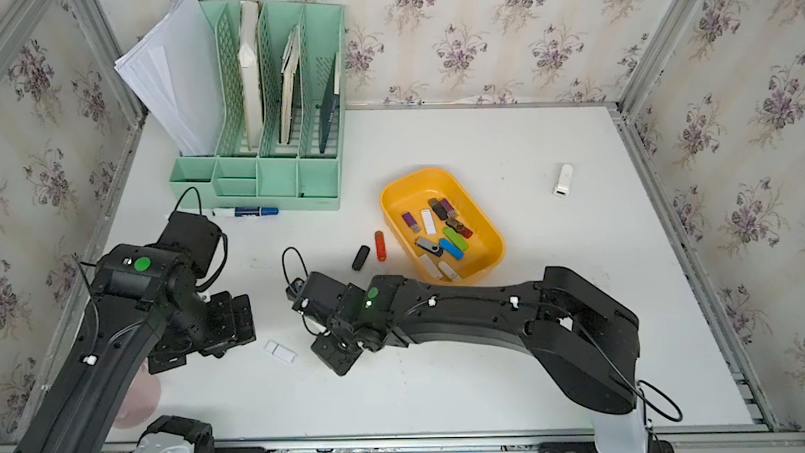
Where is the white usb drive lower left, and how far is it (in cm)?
(283, 354), 86.0 cm
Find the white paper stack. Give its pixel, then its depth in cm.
(174, 69), 97.2 cm
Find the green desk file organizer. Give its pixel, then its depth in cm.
(280, 129), 112.6 cm
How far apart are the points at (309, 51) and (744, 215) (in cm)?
89.9
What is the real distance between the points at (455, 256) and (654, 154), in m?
0.580
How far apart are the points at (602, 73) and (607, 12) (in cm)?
16.9
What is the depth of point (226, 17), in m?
1.051
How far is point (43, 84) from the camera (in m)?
0.930
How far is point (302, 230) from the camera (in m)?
1.055
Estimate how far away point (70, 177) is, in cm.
100.1
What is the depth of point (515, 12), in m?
1.098
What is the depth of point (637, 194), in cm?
108.6
